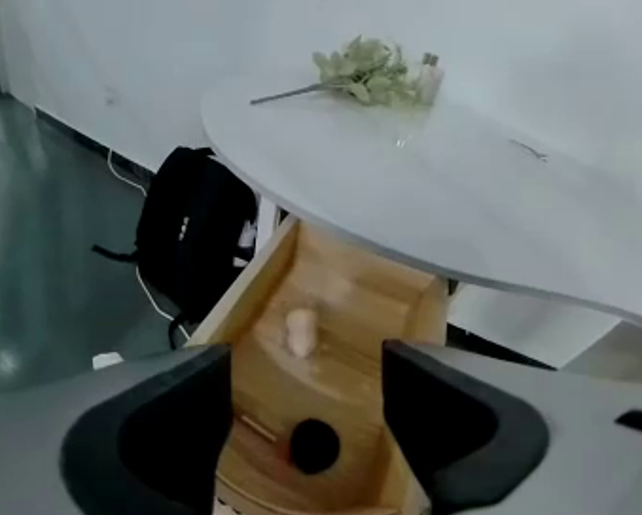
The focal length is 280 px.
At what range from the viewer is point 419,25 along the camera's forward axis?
495 mm

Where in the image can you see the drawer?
(356,294)

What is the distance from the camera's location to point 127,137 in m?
1.13

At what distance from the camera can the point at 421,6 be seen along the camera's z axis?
1.527ft

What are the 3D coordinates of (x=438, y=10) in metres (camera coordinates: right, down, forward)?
(0.268, -0.528, 0.458)

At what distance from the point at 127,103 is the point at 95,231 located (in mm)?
635

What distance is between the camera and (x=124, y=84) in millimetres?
939

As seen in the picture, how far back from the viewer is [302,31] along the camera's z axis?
1.947 ft

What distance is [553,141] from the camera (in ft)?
1.75

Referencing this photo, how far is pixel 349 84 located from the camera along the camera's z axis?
0.37 m

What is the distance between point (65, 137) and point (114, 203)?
2.979 ft

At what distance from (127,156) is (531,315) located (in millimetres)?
1907

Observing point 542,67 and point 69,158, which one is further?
point 69,158

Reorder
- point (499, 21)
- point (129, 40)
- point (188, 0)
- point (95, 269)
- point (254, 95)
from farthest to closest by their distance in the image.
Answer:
1. point (95, 269)
2. point (129, 40)
3. point (188, 0)
4. point (499, 21)
5. point (254, 95)

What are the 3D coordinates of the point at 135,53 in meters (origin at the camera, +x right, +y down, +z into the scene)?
(-0.742, -0.781, 0.818)

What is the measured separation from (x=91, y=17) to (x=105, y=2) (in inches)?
5.99

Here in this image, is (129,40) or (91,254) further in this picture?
(91,254)

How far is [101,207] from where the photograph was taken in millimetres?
1225
